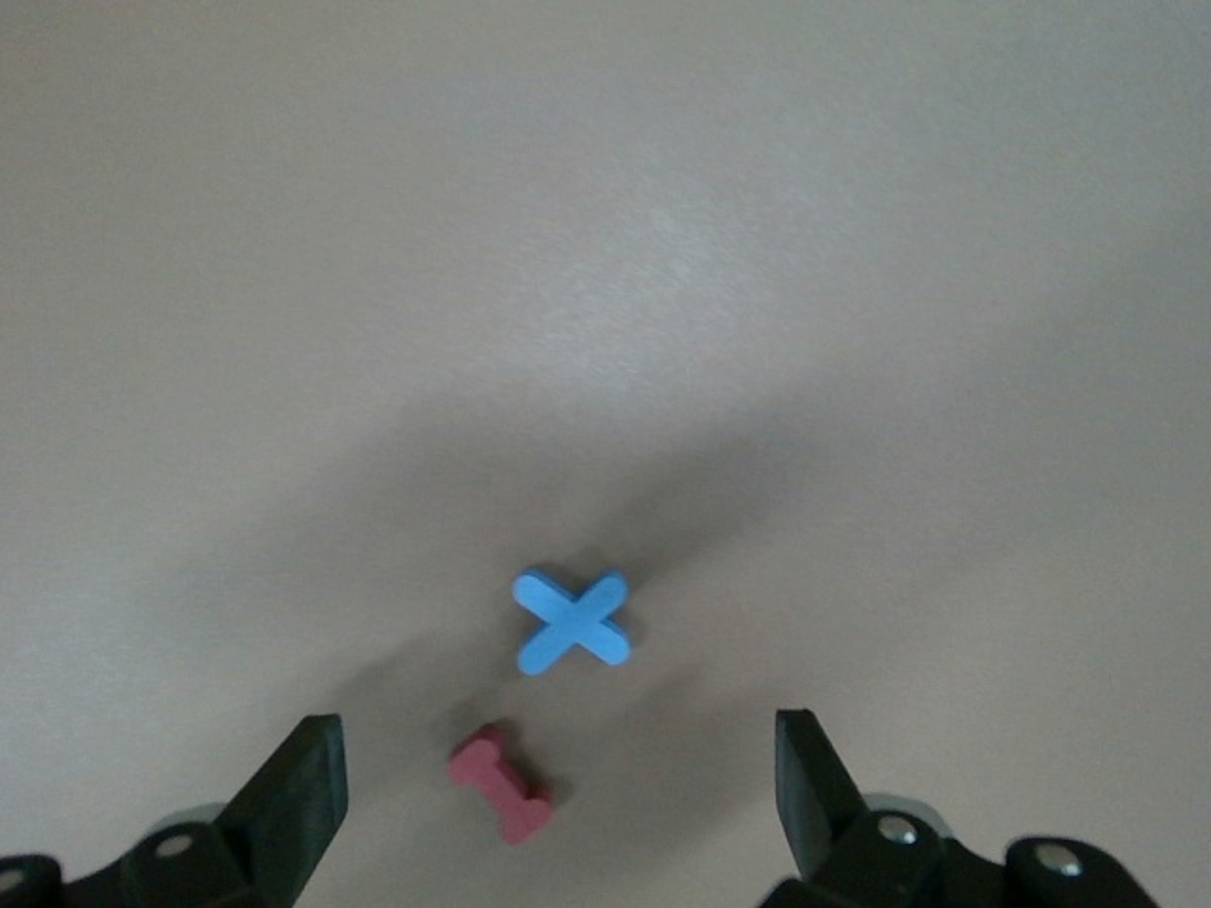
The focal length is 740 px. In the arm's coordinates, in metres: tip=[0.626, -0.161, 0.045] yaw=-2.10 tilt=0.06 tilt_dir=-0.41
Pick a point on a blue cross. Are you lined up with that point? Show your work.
Blue cross: at (576, 623)
Going straight down, the gripper lands at: (572, 652)
Error right in the picture ≈ 0.001 m
Error up in the picture ≈ 0.010 m
Picture right, in the arm's axes = (cos(yaw), sin(yaw)) = (cos(-2.10), sin(-2.10)) = (-0.505, -0.863)
Picture up, in the arm's axes = (-sin(yaw), cos(yaw)) = (0.863, -0.505)
Move = error right · picture right + error up · picture up = 0.001 · (-0.505, -0.863) + 0.010 · (0.863, -0.505) = (0.008, -0.006) m
Target = tip + move = (0.626, -0.161) + (0.008, -0.006) = (0.634, -0.167) m
Length of the move = √(0.008² + (-0.006)²) = 0.010 m
Lined up (within 0.02 m)? 0.010 < 0.02, so yes
